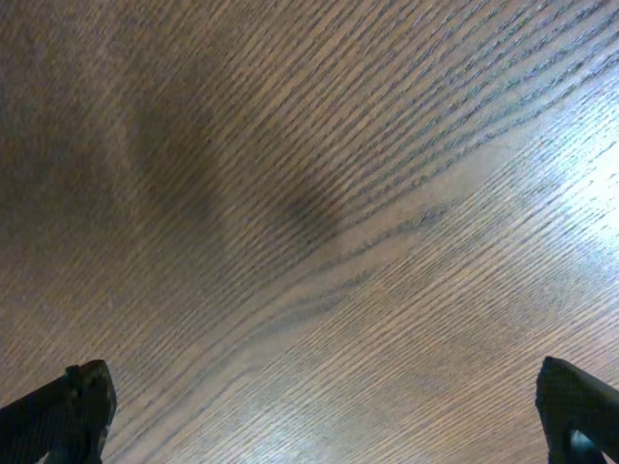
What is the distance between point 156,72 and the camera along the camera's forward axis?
0.131m

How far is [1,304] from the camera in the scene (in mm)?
170

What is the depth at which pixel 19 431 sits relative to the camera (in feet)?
0.221

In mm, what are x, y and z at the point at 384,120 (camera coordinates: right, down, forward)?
(24, -36, 133)

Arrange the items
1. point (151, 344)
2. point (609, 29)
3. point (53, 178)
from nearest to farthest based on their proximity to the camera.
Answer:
point (609, 29), point (53, 178), point (151, 344)

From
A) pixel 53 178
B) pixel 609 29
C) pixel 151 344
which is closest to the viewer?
pixel 609 29

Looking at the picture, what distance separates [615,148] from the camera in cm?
13.3

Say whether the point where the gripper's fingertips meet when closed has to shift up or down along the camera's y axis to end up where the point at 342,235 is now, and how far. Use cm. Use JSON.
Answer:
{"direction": "up", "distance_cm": 3.3}

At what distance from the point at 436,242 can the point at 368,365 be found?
2.38 inches

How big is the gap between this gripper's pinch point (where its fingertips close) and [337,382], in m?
0.088

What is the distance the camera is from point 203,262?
158 millimetres

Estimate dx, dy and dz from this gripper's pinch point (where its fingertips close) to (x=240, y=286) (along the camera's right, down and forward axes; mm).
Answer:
(-27, -13, 66)

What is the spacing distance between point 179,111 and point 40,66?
0.045m

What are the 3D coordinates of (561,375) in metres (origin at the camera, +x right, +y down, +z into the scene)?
(0.052, 0.030, 0.085)

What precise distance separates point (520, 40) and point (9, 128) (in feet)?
0.545

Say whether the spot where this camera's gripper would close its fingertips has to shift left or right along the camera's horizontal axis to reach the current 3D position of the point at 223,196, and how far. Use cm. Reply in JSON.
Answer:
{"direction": "left", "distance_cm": 3.1}

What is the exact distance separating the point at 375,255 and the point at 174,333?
0.088 metres

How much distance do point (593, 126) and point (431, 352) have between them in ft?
0.327

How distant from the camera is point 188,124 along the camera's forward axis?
5.40 inches

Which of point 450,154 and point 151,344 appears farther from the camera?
point 151,344

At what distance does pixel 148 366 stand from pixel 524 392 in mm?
160

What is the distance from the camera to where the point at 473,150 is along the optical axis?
0.136 meters

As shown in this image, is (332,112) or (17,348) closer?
(332,112)

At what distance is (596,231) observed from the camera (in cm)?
14.5

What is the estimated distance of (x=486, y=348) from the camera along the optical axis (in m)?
0.167

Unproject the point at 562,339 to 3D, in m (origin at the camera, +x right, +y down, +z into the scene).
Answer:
(0.100, 0.043, 0.163)

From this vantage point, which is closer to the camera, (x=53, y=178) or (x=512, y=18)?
(x=512, y=18)
